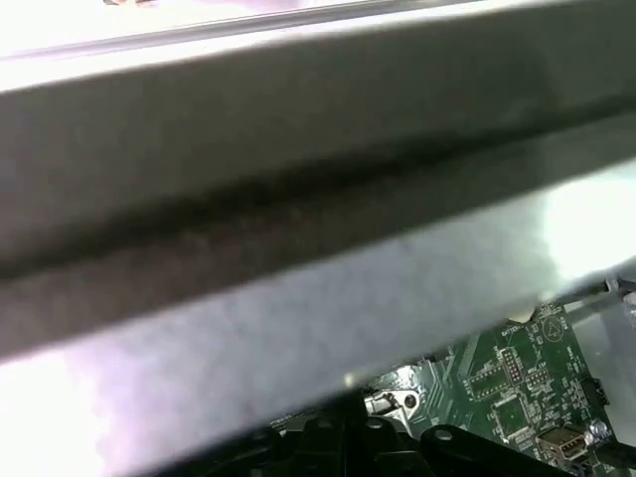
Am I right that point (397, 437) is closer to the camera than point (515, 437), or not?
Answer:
Yep.
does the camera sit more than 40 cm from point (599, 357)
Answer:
Nope.
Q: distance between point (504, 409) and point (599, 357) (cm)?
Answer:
Roughly 7.8 cm.
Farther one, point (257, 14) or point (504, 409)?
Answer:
Point (257, 14).
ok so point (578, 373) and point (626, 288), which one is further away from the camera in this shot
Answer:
Point (626, 288).
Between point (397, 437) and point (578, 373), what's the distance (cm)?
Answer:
Roughly 14.2 cm.
